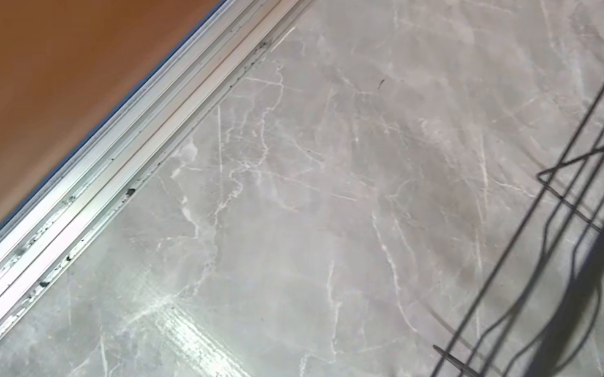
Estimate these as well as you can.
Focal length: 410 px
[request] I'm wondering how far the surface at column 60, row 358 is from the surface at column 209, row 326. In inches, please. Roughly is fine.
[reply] 4 in
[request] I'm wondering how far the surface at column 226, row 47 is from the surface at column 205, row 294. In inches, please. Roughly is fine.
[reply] 7 in
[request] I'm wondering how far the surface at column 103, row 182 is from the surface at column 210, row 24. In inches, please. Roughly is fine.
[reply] 6 in
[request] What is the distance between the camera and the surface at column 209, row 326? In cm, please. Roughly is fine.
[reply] 29 cm
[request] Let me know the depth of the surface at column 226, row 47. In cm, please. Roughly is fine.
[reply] 33 cm
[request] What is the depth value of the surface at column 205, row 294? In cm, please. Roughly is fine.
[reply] 29 cm
